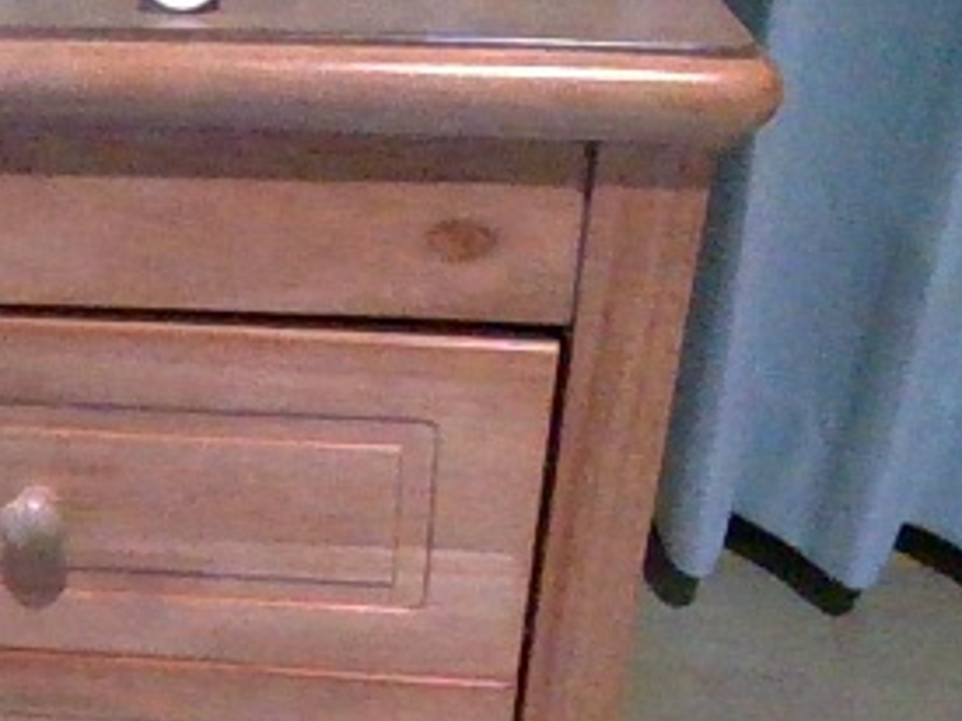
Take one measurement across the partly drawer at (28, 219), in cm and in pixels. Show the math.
Physical size ≈ 5.8 cm
Endpoints: (26, 303), (32, 135)
Size in the image = sqrt((32 - 26)^2 + (303 - 135)^2) = 168 px
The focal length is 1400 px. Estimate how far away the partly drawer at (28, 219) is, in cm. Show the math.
Distance = focal length * physical size / size in the image = 1400 * 5.8 / 168 = 48.3 cm
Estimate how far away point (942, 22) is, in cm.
83.2
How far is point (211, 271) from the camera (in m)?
0.478
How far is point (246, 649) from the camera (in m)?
0.565
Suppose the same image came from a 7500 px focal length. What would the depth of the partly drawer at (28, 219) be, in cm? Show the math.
Distance = focal length * physical size / size in the image = 7500 * 5.8 / 168 = 258.9 cm
